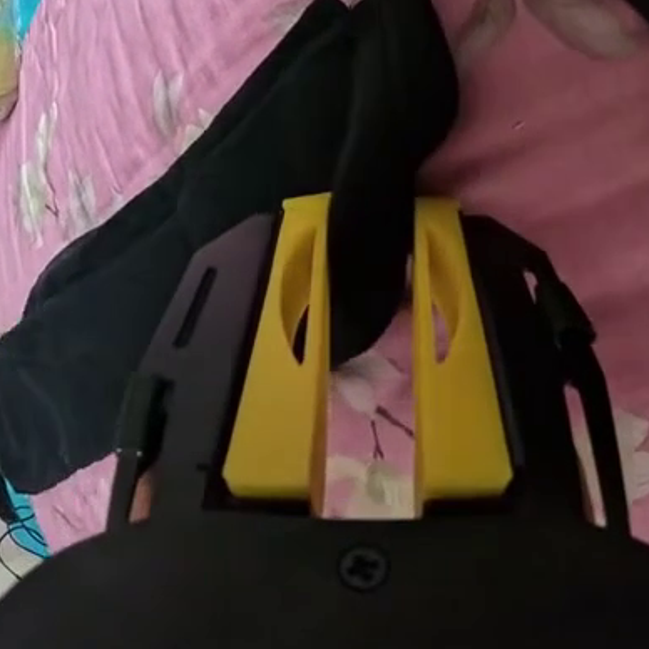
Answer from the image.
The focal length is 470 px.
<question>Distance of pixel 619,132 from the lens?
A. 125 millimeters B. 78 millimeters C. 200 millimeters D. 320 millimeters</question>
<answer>A.</answer>
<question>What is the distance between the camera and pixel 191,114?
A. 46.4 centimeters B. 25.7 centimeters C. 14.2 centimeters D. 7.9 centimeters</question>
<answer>B.</answer>
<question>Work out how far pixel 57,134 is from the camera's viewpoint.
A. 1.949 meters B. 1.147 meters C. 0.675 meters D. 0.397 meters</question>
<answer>D.</answer>
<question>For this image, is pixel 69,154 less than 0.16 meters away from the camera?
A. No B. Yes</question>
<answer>A.</answer>
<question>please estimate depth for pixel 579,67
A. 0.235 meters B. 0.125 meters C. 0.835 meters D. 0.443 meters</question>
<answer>B.</answer>
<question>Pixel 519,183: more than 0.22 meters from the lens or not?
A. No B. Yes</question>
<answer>A.</answer>
